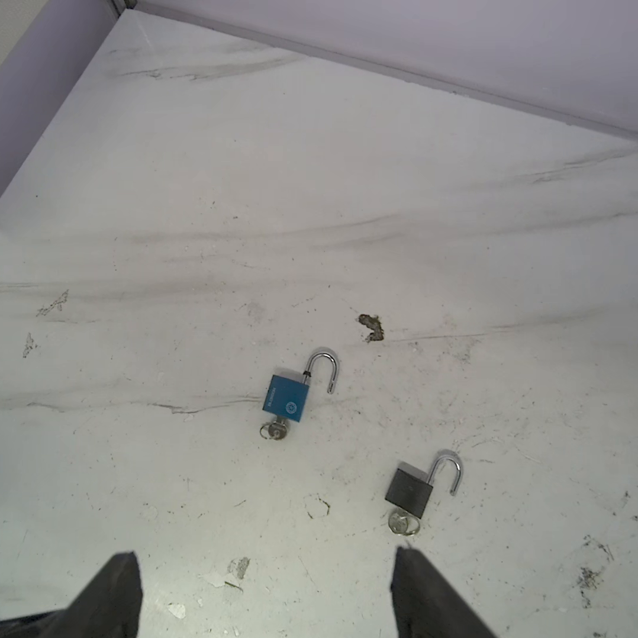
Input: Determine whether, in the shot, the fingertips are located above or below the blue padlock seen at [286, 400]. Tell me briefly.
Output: In the shot, the fingertips are below the blue padlock seen at [286, 400].
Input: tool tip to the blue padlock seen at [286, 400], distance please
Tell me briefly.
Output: 28.9 cm from the fingertips.
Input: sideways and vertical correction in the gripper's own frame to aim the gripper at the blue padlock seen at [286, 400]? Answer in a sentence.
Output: Go 2.8 cm to the right and 13.0 cm down.
